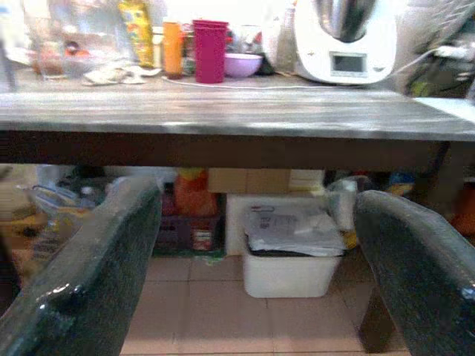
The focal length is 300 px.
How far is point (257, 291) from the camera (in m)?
1.004
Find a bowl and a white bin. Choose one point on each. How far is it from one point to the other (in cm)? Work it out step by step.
Bowl: pixel (240, 64), depth ≈ 88.8 cm
White bin: pixel (271, 277), depth ≈ 96.9 cm
Gap in the image plane ≈ 66.5 cm
Depth gap = 96.9 − 88.8 = 8.1 cm
Total distance = √(gap in the image plane² + depth gap²) = √(66.5² + 8.1²) = 67.0 cm
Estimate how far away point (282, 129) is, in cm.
49.3
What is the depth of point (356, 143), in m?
0.533
